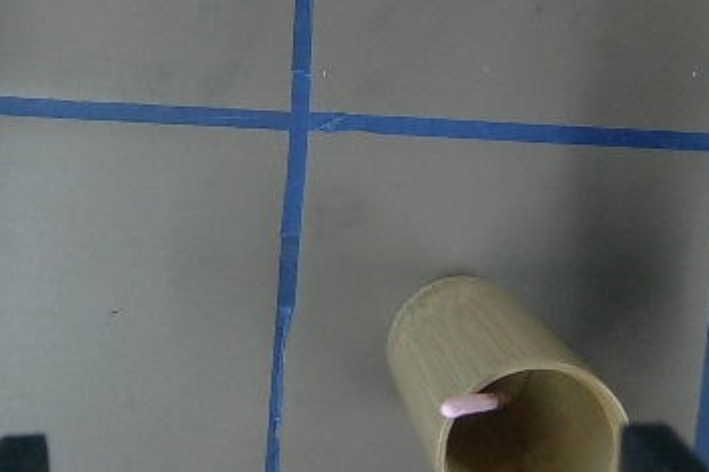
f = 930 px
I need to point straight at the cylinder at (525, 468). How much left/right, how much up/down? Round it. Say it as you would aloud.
Right twelve centimetres, down fourteen centimetres

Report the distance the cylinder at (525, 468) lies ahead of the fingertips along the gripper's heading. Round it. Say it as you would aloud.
Twenty-eight centimetres

